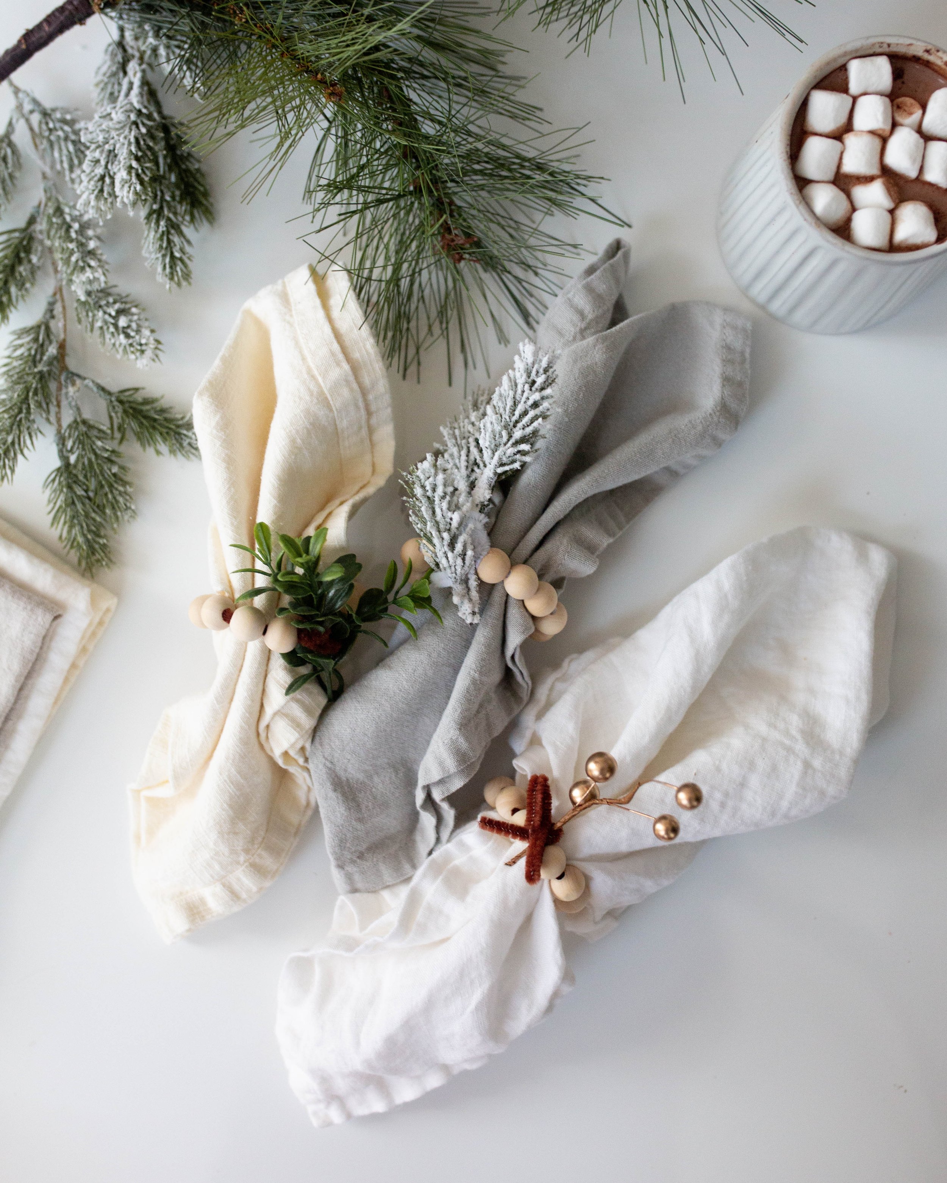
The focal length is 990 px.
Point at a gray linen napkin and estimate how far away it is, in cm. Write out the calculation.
Location: (550, 528)
Endpoints: (338, 882), (688, 305)
Span in pixels = √((688 − 338)² + (882 − 305)²) = 675 px
Actual span ≈ 30.0 cm
Depth = focal length × actual span ÷ span in pixels = 990 × 30.0 ÷ 675 = 44.0 cm
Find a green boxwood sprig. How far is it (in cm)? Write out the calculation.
Location: (328, 602)
Endpoints: (233, 546), (416, 638)
Span in pixels = √((416 − 233)² + (638 − 546)²) = 205 px
Actual span ≈ 8.6 cm
Depth = focal length × actual span ÷ span in pixels = 990 × 8.6 ÷ 205 = 41.5 cm
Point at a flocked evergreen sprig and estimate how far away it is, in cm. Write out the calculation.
Location: (477, 471)
Endpoints: (435, 568), (532, 343)
Span in pixels = √((532 − 435)² + (568 − 343)²) = 245 px
Actual span ≈ 10.0 cm
Depth = focal length × actual span ÷ span in pixels = 990 × 10.0 ÷ 245 = 40.4 cm
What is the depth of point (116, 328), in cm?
45.9
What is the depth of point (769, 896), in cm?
46.3
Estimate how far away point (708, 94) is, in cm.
46.4
